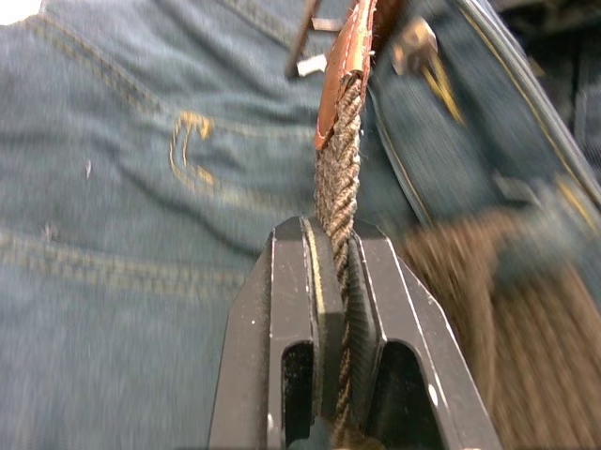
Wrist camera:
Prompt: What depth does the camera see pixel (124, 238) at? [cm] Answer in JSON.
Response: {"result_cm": 15.6}

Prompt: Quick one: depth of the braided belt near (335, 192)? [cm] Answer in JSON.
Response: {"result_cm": 7.7}

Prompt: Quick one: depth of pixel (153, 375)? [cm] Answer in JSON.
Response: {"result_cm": 12.8}

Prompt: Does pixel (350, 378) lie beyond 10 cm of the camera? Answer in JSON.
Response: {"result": false}

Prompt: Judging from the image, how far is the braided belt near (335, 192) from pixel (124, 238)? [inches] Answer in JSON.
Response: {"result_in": 4.5}

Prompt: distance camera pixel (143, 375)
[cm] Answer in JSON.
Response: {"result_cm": 12.9}

